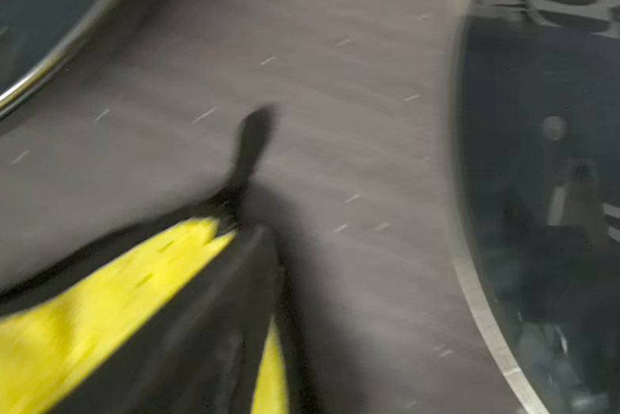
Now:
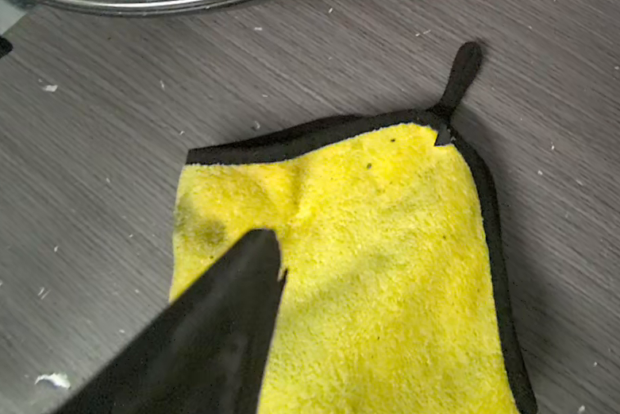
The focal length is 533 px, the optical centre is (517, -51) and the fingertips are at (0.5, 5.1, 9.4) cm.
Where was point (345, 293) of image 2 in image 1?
out of view
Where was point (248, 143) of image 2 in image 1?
[8, 293]
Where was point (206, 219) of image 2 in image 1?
out of view
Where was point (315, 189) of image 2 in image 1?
[89, 321]
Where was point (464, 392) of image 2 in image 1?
out of view
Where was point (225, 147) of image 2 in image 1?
out of view
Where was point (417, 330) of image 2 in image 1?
out of view
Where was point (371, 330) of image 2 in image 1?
out of view
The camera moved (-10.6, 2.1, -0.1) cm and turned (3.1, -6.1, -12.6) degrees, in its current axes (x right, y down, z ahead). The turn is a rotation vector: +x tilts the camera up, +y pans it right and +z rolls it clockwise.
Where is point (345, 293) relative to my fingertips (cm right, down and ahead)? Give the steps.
Match in image 1: out of view, so can't triangulate
Depth by eye: about 23.8 cm
Right of the camera: about -7.6 cm
Down from the camera: about 14.3 cm
From the fingertips = (right, down, depth) - fingertips = (-7.6, 14.3, 23.8) - (0.5, 5.1, 9.4) = (-8.1, 9.2, 14.4) cm
Would closing now pinch that exact spot? no
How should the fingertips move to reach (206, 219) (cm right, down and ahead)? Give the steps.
Match in image 1: out of view, so can't triangulate
Depth by eye: about 25.1 cm
Right of the camera: about -14.6 cm
Down from the camera: about 11.9 cm
From the fingertips = (right, down, depth) - fingertips = (-14.6, 11.9, 25.1) - (0.5, 5.1, 9.4) = (-15.1, 6.8, 15.7) cm
Would closing now pinch that exact spot? no
